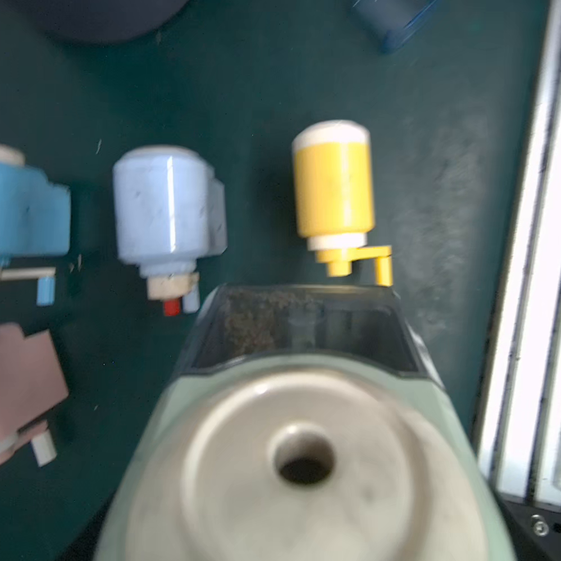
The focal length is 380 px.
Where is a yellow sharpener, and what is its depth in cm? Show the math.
Location: (330, 148)
Edges: (322, 122), (350, 271)
Size in the image = √((350 − 322)² + (271 − 122)²) = 152 px
Real size ≈ 8.5 cm
Depth = focal length × real size / size in the image = 380 × 8.5 / 152 = 21.2 cm
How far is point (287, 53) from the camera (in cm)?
30.9
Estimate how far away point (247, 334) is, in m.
0.083
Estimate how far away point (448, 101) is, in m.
0.307
